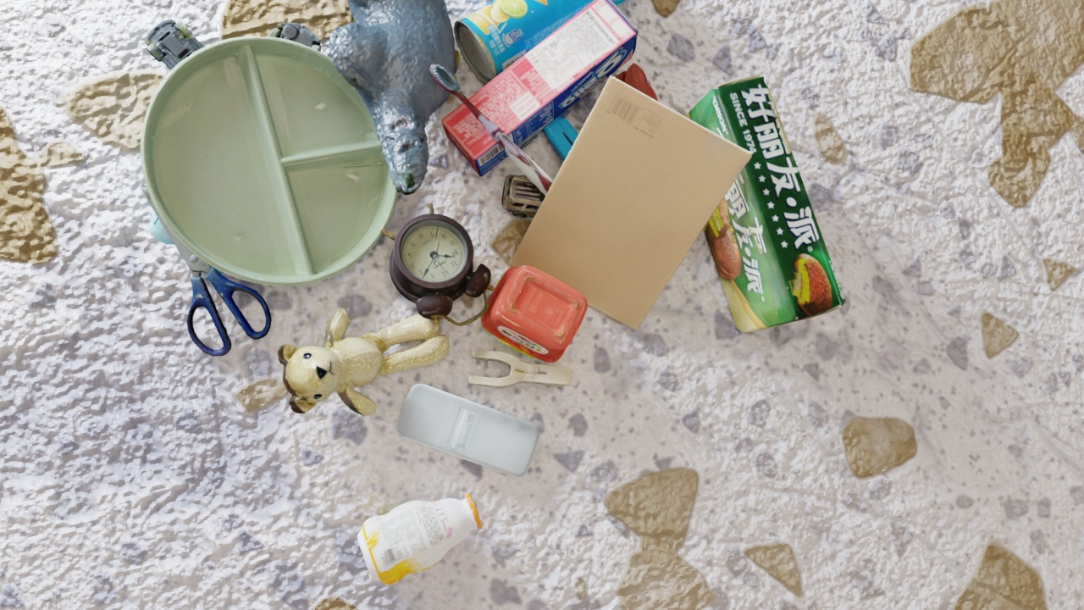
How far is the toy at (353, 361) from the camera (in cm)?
72.6
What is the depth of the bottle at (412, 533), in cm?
71.4
